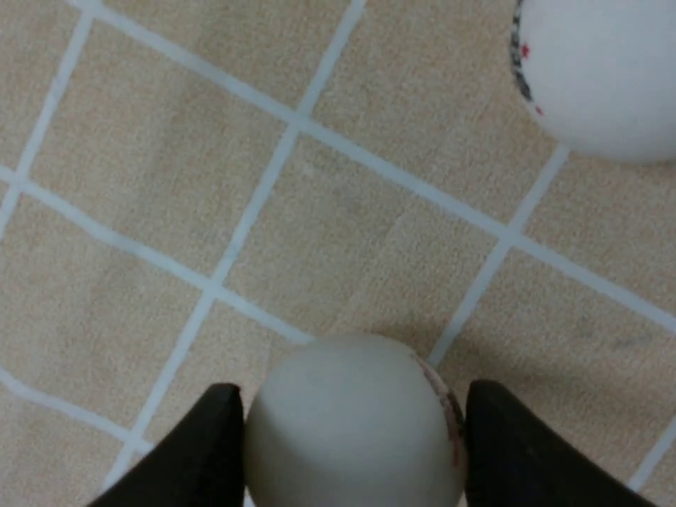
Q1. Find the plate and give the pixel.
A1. No plate in view, so I can't say.

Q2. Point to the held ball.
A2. [353, 423]

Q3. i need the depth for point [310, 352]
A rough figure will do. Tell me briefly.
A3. The depth of point [310, 352] is 11 centimeters.

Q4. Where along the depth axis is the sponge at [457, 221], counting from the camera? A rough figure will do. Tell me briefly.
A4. I don't see a sponge.

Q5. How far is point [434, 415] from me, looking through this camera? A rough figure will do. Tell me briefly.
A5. The camera is separated from point [434, 415] by 10 centimeters.

